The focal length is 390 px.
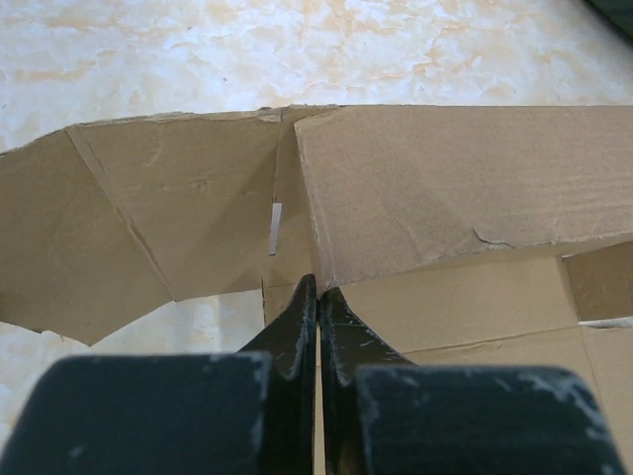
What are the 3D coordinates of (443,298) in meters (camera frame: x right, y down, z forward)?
(0.098, 0.048, 0.309)

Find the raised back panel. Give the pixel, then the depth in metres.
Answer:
(445,189), 0.146 metres

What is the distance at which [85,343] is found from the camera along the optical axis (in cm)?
24.9

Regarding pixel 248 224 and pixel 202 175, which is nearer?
pixel 202 175

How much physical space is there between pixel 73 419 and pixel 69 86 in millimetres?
346

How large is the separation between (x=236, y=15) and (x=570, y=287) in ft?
1.244

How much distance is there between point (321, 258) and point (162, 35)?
299 millimetres

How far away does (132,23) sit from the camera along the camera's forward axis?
1.058ft

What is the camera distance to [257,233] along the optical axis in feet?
0.696

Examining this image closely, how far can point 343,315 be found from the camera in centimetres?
10.6

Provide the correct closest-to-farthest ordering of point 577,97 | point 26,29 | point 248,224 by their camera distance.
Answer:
point 248,224 → point 26,29 → point 577,97

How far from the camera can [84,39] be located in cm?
31.1

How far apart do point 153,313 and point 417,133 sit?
210mm

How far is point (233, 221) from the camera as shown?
0.641ft

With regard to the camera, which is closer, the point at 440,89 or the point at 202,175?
the point at 202,175

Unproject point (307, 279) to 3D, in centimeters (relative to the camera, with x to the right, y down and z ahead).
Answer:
(-0.5, 1.6, 14.6)

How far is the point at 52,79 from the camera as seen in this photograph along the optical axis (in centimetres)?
29.6

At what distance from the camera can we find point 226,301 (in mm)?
275
